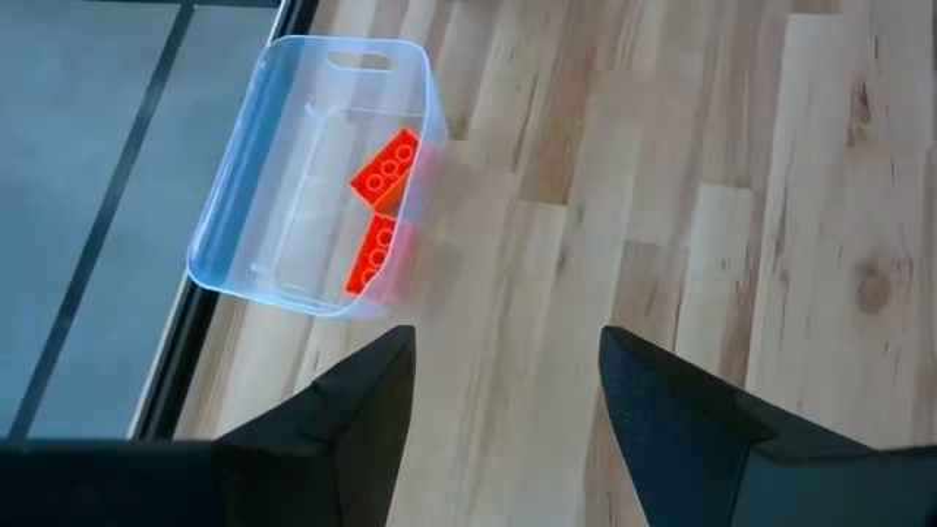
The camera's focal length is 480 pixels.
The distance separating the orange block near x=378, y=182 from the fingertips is 28.5 centimetres.
